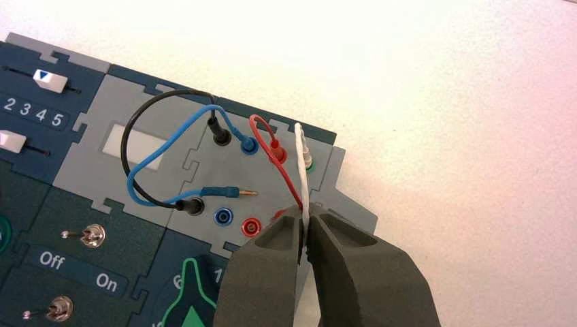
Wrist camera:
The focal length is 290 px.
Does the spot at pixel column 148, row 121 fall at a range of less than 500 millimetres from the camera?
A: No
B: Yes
B
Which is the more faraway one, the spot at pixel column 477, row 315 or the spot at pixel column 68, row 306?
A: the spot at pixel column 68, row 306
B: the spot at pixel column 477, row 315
B
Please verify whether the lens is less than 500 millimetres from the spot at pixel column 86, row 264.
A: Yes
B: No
A
